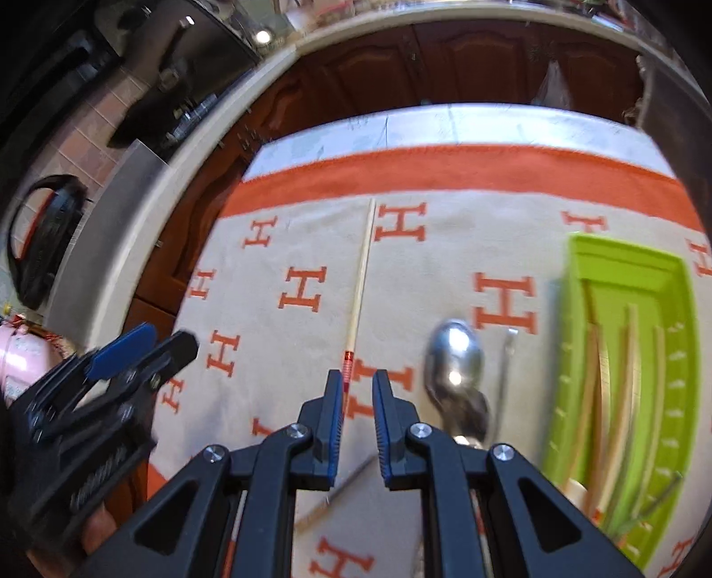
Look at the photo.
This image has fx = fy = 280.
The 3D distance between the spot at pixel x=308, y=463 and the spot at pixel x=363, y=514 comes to 5 in.
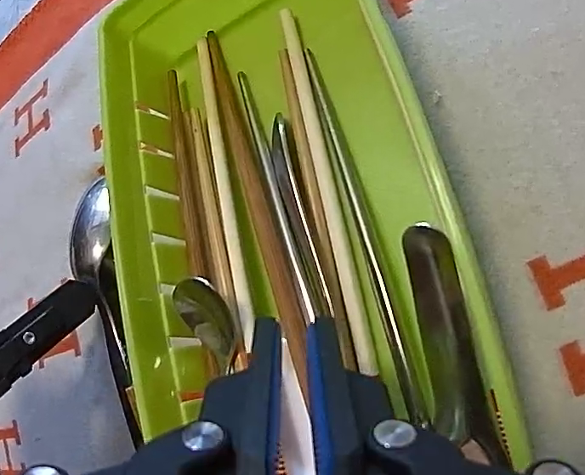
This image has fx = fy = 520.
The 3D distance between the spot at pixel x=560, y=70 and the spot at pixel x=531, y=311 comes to 3 in.
